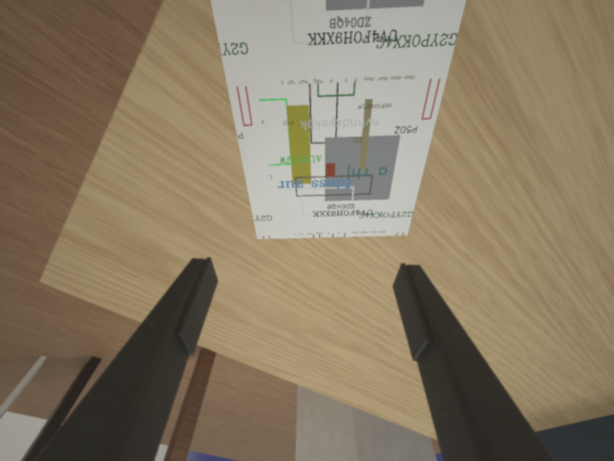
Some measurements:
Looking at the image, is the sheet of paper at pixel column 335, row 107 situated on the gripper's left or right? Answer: Right.
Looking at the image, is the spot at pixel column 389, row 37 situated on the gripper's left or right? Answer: Right.
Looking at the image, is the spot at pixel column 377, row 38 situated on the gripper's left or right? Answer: Right.
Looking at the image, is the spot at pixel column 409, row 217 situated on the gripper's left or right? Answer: Right.
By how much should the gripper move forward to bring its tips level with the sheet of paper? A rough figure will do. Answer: 21 cm.
